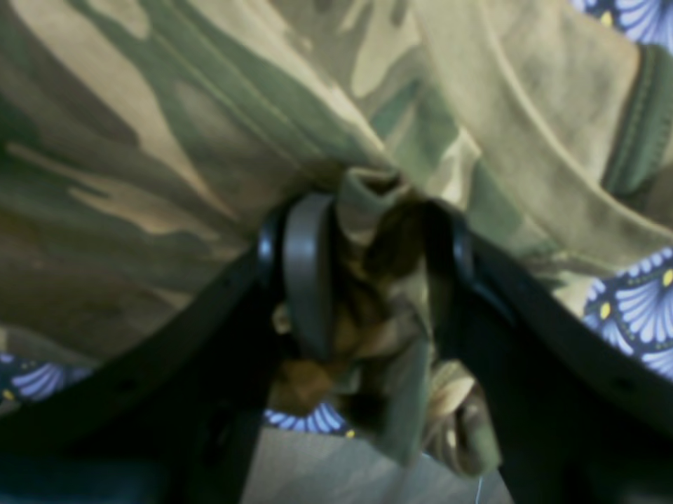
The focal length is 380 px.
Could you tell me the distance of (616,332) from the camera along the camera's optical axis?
5.75 inches

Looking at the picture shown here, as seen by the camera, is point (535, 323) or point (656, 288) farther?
point (656, 288)

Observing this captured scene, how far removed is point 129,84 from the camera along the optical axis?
0.08 m

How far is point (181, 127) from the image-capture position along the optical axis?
0.09m

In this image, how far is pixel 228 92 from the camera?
0.281ft

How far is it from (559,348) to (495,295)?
17 millimetres

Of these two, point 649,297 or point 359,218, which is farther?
point 649,297

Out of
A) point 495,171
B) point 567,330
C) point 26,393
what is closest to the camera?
point 567,330

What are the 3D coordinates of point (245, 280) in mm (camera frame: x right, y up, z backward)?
(-19, -6, -83)

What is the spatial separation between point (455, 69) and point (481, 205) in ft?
0.12

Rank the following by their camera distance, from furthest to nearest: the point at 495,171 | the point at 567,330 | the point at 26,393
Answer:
the point at 26,393 → the point at 495,171 → the point at 567,330

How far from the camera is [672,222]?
0.10 metres

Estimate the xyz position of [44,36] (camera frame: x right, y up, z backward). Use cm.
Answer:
(-6.4, 4.8, -9.1)

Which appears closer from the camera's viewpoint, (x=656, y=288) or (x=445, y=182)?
(x=445, y=182)

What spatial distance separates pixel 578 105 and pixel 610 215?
3.1cm

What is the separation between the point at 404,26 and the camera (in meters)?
0.09

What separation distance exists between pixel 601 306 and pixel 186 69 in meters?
0.16

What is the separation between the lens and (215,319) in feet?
0.24

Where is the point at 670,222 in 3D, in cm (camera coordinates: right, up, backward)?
(9.5, 0.8, -9.9)

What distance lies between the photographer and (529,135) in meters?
0.10

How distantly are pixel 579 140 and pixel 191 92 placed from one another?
97 mm

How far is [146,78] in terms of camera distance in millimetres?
85
